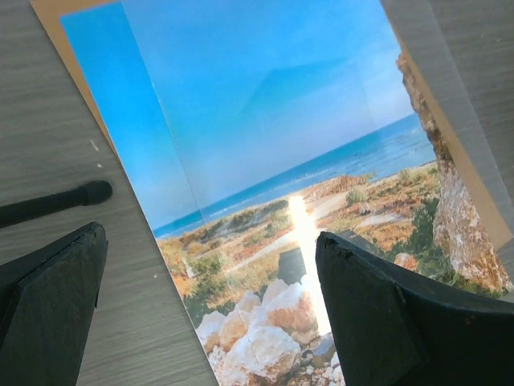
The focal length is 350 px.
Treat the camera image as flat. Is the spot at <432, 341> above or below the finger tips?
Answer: Below.
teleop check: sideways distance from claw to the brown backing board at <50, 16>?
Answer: Left: 13.9 centimeters.
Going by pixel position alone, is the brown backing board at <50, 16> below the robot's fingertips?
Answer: No.
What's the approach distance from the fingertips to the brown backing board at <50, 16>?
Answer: 22.0 centimeters.
